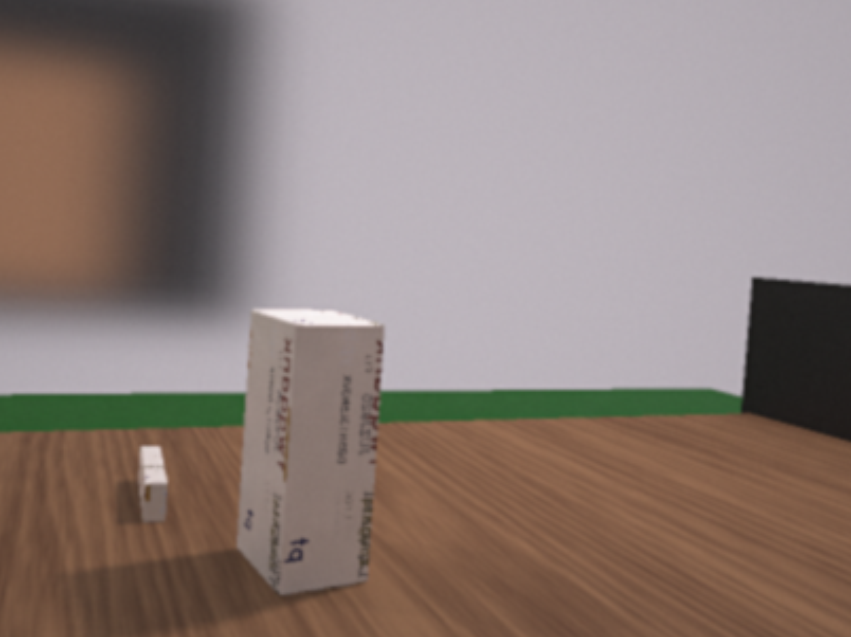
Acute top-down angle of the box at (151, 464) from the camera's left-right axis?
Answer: about 69°
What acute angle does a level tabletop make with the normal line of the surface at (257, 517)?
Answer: about 0°
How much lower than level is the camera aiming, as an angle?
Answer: about 5°
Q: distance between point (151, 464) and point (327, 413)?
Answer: about 15.8 cm
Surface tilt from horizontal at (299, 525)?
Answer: about 90°
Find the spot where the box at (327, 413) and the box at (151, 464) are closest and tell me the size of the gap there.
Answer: about 5.4 cm
